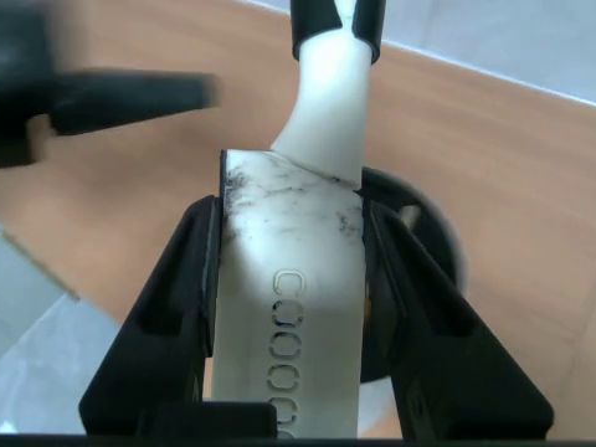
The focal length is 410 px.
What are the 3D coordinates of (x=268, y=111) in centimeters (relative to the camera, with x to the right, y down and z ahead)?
(-4.8, -17.9, 64.8)

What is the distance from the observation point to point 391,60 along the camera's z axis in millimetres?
692

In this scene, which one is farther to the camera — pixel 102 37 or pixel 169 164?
pixel 102 37

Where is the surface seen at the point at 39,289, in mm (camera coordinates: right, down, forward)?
(-776, 200, 1151)

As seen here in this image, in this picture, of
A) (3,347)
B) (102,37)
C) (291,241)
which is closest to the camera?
(291,241)

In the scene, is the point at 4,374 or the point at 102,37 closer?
the point at 102,37

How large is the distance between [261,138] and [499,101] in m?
0.355

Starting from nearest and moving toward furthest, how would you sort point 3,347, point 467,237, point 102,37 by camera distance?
point 467,237, point 102,37, point 3,347

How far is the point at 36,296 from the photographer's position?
3.785 ft

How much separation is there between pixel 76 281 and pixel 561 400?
0.523 m

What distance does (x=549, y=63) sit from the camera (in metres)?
0.570

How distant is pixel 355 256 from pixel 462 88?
0.603m

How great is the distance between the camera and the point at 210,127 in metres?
0.631

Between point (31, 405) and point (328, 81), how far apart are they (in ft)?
4.533

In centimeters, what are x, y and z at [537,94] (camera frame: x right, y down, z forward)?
(33.6, -18.2, 60.7)

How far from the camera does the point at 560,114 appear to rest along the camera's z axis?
1.953 feet

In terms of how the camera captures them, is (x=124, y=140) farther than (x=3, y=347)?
No

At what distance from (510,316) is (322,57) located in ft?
1.310

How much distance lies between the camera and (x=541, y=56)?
0.568 meters

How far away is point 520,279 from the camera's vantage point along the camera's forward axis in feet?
1.521

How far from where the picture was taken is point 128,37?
2.670 ft

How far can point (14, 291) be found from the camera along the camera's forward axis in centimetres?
108.2

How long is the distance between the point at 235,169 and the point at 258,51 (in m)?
0.699
